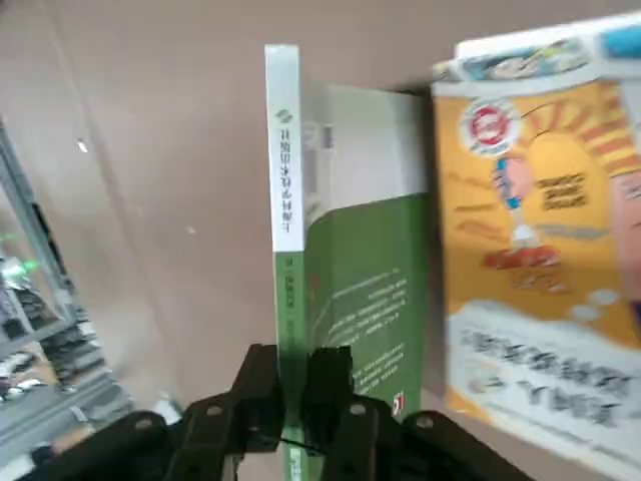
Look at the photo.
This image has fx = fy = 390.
- From where this photo was taken, how far away is the orange book at <531, 261> in centimetres?
= 20.9
- Depth estimate for point <597, 454>, please. I need it in centimetres.
= 22.2
- Give me the range from the camera to point <113, 268>. I need it in centimetres.
= 91.6
- Which of point <596, 360> and point <34, 419> is at the greater distance from the camera?
= point <34, 419>
